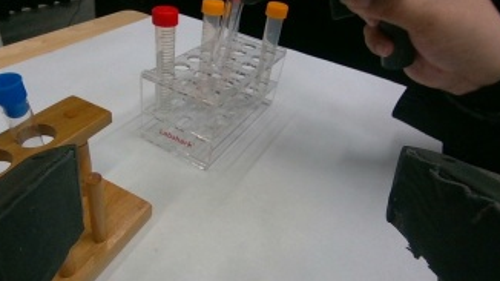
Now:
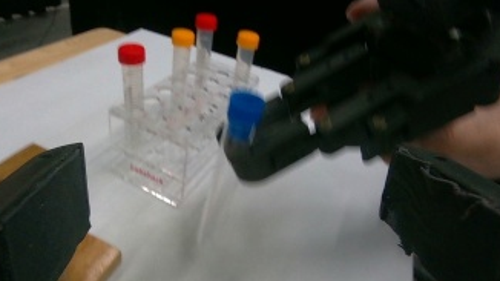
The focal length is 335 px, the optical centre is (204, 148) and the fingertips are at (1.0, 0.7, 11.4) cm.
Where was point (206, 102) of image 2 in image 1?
[234, 70]
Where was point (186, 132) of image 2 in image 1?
[215, 98]
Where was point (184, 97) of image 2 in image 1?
[213, 65]
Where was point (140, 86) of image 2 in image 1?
[171, 52]
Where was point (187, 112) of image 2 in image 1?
[216, 79]
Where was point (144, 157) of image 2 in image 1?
[174, 121]
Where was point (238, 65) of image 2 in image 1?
[265, 37]
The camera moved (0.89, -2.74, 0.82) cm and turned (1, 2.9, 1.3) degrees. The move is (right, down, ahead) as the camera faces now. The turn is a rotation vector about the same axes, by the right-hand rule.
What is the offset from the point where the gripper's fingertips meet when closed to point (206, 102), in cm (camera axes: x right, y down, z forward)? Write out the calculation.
Same point in image 1: (234, 70)
Lens distortion: small
With the camera's turn undone = (234, 70) rotated by (-1, -2.9, -1.3) degrees = (215, 76)
Shift in y = 76 − 102 = -26 px
Pixels from centre = 76 − 148 = -72 px
Depth = (focal length × move down − pixels from centre × move ahead) / shift = (335 × (-2.74) − (-72) × 0.82) / (-26) = (-917.9 − (-59.04)) / (-26) = -858.86 / (-26) = 33.0 cm
Right of the camera = (x − centre x) × depth / focal length = (206 − 204) × 33.0 / 335 = 0.2 cm
Down from the camera = (y − centre y) × depth / focal length = (102 − 148) × 33.0 / 335 = -4.5 cm
Offset = (right, down, depth) − fingertips = (0.2, -4.5, 33.0) − (1.0, 0.7, 11.4) = (-0.8, -5.2, 21.6) cm
If I closed now, would that point be between the fingertips? no
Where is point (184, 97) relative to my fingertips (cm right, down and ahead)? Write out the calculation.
Same point in image 1: (213, 65)
Lens distortion: small
With the camera's turn undone = (213, 65) rotated by (-1, -2.9, -1.3) degrees = (194, 71)
Shift in y = 71 − 97 = -26 px
Pixels from centre = 71 − 148 = -77 px
Depth = (focal length × move down − pixels from centre × move ahead) / shift = (335 × (-2.74) − (-77) × 0.82) / (-26) = (-917.9 − (-63.14)) / (-26) = -854.76 / (-26) = 32.9 cm
Right of the camera = (x − centre x) × depth / focal length = (184 − 204) × 32.9 / 335 = -2.0 cm
Down from the camera = (y − centre y) × depth / focal length = (97 − 148) × 32.9 / 335 = -5.0 cm
Offset = (right, down, depth) − fingertips = (-2.0, -5.0, 32.9) − (1.0, 0.7, 11.4) = (-3.0, -5.7, 21.5) cm
If I closed now, would that point be between the fingertips? no
